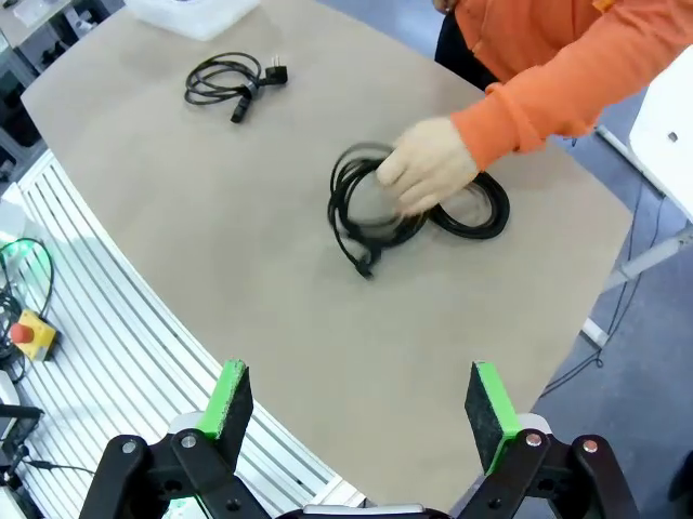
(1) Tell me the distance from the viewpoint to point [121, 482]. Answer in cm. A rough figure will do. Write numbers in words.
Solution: seven centimetres
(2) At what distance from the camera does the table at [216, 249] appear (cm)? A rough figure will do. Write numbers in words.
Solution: fifty-two centimetres
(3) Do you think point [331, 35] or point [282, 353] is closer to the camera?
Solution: point [282, 353]
